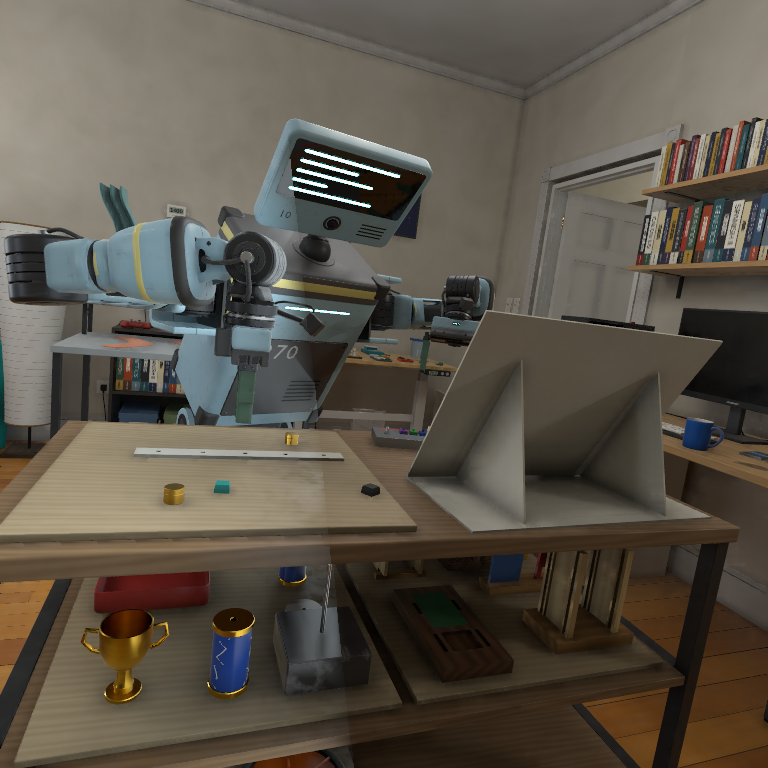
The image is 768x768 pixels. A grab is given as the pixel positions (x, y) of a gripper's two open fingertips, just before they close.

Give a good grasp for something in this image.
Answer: [[201, 643], [261, 641]]

